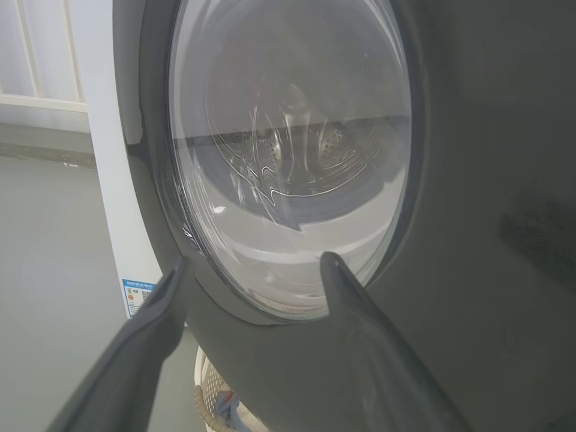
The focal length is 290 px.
- the spot at pixel (62,127) depth estimate (centimeters): 130.4
- the spot at pixel (30,167) ↔ the spot at pixel (62,127) distance (centimeters): 25.6
- measured depth of the spot at pixel (30,167) (centimeters): 116.2
- less depth (the spot at pixel (45,95) vs the spot at pixel (81,225)): spot at pixel (81,225)
- point-to-point distance the spot at pixel (0,95)–the spot at pixel (44,93) (centimeters): 18.4
